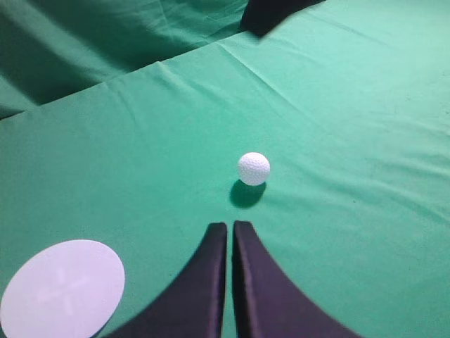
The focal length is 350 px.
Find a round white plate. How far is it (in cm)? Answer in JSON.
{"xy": [65, 293], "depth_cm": 35.3}
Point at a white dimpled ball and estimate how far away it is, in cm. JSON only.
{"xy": [254, 167], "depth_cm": 40.3}
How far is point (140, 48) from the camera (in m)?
0.707
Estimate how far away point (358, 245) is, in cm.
35.1
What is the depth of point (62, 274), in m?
0.369
